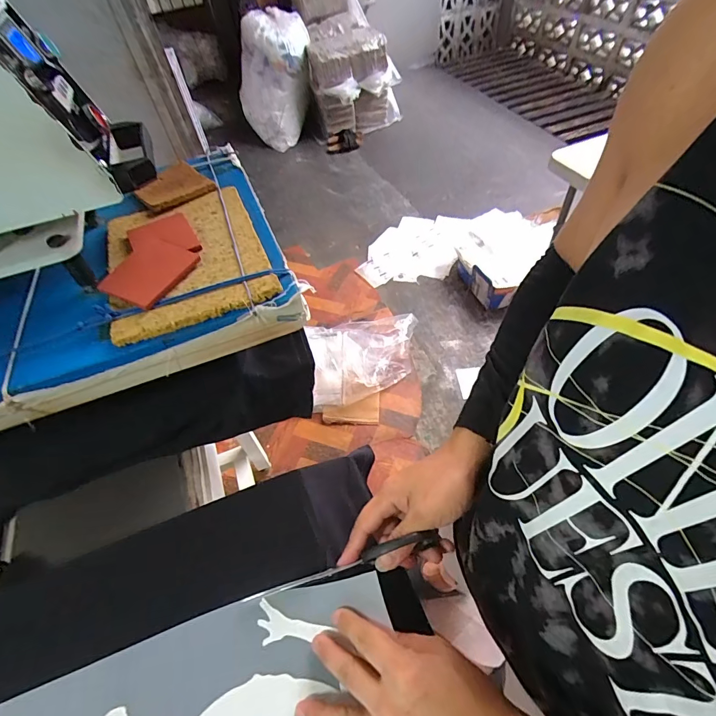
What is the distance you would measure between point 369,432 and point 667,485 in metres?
1.341

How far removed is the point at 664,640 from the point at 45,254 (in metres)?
0.599

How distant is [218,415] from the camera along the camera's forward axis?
1.851ft

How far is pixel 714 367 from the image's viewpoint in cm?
15.7

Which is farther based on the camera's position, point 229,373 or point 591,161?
point 591,161

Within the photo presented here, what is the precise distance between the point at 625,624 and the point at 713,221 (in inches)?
8.36

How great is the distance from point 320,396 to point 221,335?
3.712ft

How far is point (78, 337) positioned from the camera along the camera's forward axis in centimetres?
42.3

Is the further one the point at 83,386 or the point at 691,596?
the point at 83,386

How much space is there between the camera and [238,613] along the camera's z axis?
0.362 metres

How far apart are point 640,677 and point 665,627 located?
0.047 meters

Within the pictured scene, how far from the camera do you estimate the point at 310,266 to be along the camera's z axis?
2.244 metres

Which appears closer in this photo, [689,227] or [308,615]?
[689,227]

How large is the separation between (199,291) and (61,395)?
0.591 feet

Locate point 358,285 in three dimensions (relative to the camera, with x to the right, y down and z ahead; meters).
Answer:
(0.004, -0.382, 2.102)

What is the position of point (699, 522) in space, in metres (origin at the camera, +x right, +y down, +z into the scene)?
(0.151, 0.072, 0.175)

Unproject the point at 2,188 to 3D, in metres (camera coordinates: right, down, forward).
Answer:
(-0.332, -0.159, 0.370)

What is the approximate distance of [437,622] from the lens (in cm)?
111.1

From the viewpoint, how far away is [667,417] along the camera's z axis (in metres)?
0.178

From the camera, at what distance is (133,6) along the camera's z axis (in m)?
1.074

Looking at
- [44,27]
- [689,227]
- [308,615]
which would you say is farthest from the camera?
[44,27]

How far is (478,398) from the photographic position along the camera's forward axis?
0.372 m

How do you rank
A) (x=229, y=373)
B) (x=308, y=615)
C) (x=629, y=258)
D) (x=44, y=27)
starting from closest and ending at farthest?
1. (x=629, y=258)
2. (x=308, y=615)
3. (x=229, y=373)
4. (x=44, y=27)
